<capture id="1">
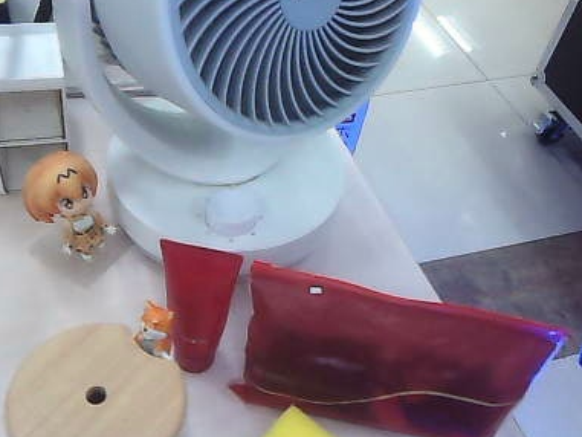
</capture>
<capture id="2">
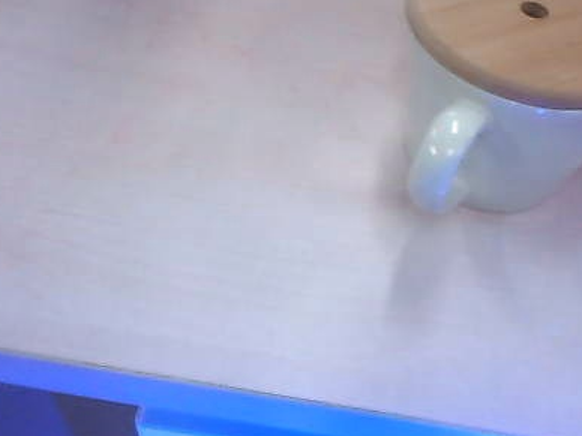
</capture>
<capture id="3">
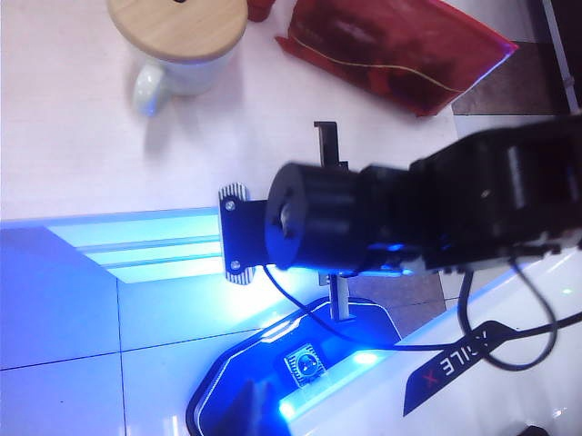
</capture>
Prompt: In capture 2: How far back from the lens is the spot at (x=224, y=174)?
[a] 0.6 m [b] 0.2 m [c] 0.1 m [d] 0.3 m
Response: [d]

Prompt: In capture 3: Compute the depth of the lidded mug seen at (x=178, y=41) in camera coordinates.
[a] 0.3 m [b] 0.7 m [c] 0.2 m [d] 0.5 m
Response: [a]

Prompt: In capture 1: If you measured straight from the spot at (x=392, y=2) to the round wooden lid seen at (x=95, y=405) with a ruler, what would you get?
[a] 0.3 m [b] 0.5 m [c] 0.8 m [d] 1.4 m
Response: [a]

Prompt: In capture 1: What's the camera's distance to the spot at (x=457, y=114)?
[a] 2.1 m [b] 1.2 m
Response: [a]

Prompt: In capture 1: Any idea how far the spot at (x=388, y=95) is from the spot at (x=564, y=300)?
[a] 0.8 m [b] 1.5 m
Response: [a]

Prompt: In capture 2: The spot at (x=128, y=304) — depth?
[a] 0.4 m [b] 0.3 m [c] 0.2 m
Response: [b]

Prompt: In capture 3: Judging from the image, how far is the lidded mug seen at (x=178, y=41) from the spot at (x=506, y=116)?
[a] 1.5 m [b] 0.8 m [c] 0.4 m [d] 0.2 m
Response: [a]

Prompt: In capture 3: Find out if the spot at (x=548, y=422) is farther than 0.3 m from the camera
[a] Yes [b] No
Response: [a]

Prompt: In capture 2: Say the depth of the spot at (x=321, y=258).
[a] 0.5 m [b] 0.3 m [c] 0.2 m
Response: [b]

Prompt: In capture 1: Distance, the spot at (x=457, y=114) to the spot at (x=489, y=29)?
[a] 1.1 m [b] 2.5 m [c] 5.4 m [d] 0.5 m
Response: [d]

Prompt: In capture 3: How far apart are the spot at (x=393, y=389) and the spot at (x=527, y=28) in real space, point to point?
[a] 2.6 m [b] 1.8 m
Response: [b]

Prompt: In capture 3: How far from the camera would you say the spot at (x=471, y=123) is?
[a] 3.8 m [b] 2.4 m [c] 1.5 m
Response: [c]

